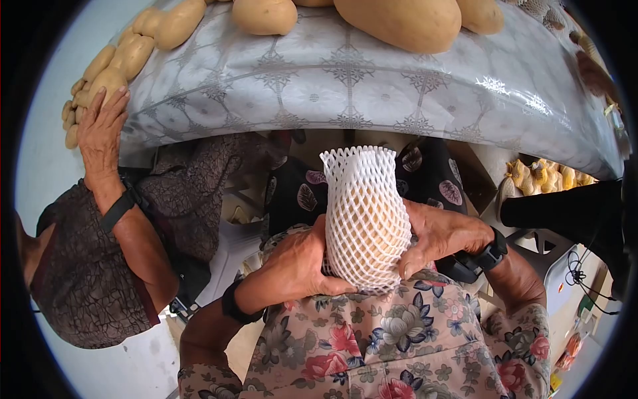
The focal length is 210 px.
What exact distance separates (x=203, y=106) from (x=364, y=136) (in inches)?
28.79

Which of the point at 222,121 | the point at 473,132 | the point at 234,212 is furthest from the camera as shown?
the point at 234,212

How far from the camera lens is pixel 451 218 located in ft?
0.644

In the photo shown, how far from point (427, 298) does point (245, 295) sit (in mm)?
196

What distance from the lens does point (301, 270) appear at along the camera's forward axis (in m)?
0.204

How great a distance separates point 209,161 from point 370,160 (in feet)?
1.429

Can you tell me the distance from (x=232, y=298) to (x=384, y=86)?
0.982 feet

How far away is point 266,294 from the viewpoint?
0.194m

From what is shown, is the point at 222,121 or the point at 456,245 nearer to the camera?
the point at 456,245

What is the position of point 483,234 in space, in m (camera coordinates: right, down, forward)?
(0.181, 0.033, 0.182)

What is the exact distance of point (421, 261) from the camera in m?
0.182

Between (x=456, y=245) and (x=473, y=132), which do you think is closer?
(x=456, y=245)

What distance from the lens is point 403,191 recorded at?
41.2 cm

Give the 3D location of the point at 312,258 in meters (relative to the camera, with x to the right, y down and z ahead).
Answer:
(-0.014, 0.056, 0.211)

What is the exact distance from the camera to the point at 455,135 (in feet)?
0.756

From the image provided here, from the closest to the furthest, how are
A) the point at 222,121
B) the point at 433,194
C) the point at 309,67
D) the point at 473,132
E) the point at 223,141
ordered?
the point at 309,67
the point at 473,132
the point at 222,121
the point at 433,194
the point at 223,141

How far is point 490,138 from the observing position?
209mm

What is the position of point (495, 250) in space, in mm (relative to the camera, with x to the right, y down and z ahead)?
(204, 54, 179)

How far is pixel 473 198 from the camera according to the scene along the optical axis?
73.9 cm

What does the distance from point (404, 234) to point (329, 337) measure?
12.3cm

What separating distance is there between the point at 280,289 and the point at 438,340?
0.550ft

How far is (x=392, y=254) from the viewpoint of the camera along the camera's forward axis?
184 millimetres
